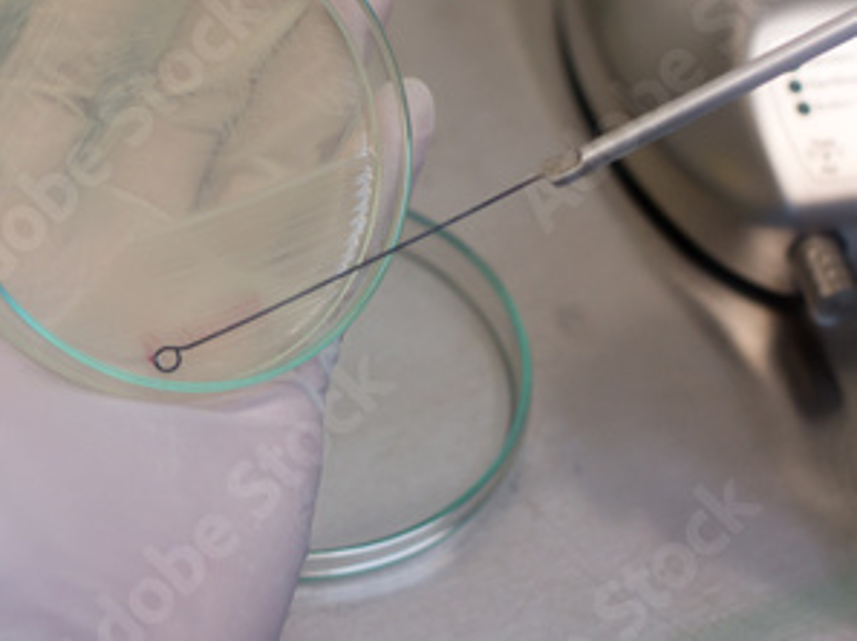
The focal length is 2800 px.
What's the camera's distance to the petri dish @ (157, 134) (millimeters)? 527 mm
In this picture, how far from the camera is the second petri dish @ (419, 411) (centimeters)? 58.0 cm
